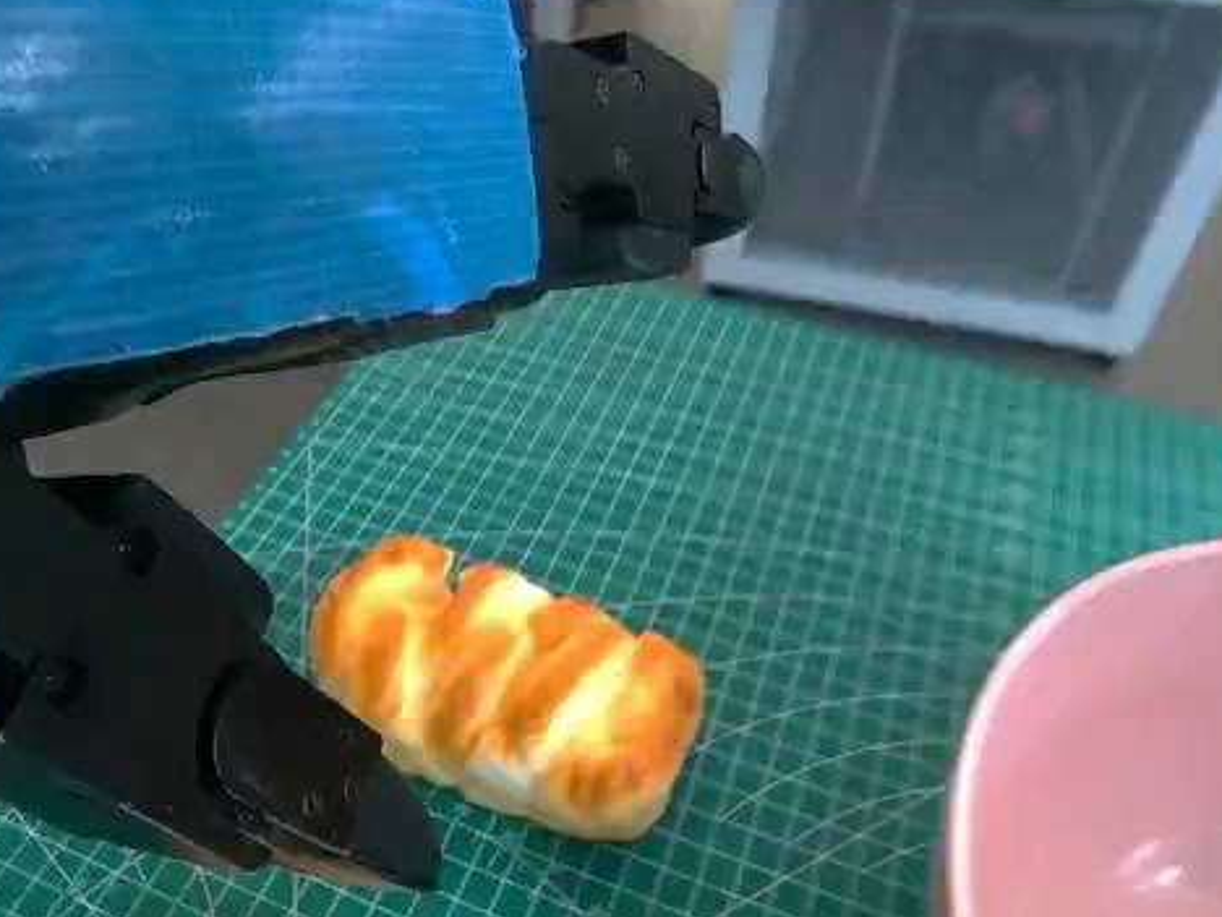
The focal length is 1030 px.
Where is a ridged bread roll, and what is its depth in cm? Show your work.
Pixel: (505, 691)
Edge pixels: (316, 609), (680, 767)
Apparent span = sqrt((680 - 316)**2 + (767 - 609)**2) = 397 px
Real span ~ 10.8 cm
Depth = focal length * real span / apparent span = 1030 * 10.8 / 397 = 28.0 cm
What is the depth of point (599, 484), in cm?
37.3
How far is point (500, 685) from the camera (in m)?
0.267
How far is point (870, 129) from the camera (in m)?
1.302
